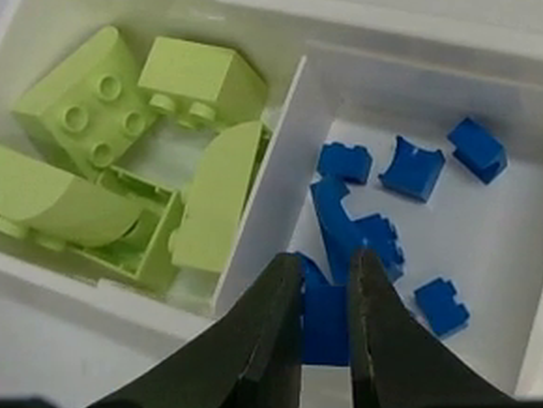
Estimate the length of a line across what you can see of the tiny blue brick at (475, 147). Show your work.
Real span ≈ 1.9 cm
Edge pixels: (456, 130), (501, 171)
Span in pixels = sqrt((501 - 456)^2 + (171 - 130)^2) = 61 px
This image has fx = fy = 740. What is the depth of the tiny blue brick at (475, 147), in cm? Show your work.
Distance from the camera = focal length * real span / span in pixels = 740 * 1.9 / 61 = 23.0 cm
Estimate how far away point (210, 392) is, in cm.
8.0
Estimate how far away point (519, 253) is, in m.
0.226
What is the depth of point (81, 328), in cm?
26.3
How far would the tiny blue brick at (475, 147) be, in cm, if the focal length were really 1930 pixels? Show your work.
Distance from the camera = focal length * real span / span in pixels = 1930 * 1.9 / 61 = 60.1 cm
